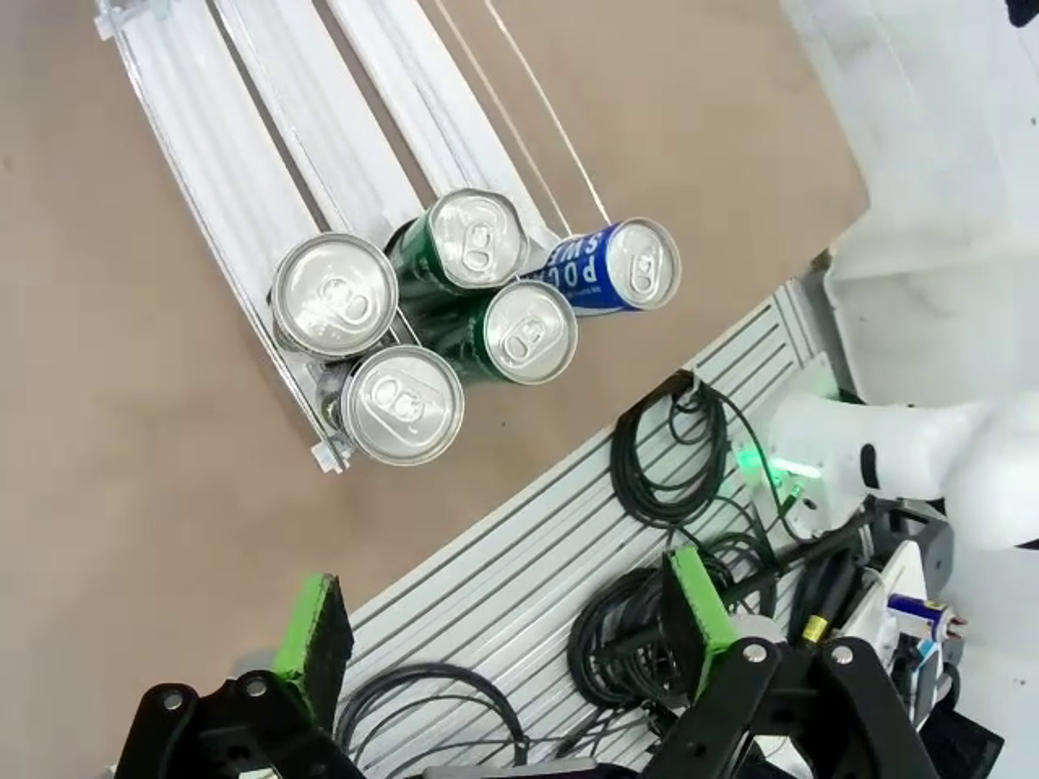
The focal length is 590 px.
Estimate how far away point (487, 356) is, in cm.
27.8
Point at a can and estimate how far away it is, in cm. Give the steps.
Pixel: (622, 266)
Opposite edges: (595, 233), (614, 310)
Apparent span = √((614 − 595)² + (310 − 233)²) = 79 px
True span ≈ 4.4 cm
Distance = focal length × true span / apparent span = 590 × 4.4 / 79 = 32.9 cm
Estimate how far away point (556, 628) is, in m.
0.634
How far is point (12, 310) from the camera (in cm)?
28.2
